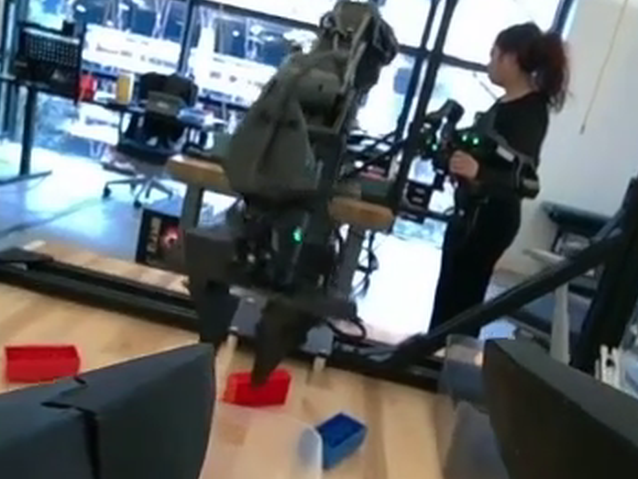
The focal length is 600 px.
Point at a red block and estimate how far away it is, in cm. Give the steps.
Position in the image: (37, 362)
Endpoints: (6, 364), (79, 364)
Apparent size = 79 - 6 = 73 px
Real size ≈ 6.3 cm
Distance = focal length * real size / apparent size = 600 * 6.3 / 73 = 51.8 cm
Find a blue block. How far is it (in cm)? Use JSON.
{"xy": [343, 432], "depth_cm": 54.5}
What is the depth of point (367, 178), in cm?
220.3
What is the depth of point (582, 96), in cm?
399.4
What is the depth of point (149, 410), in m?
0.077
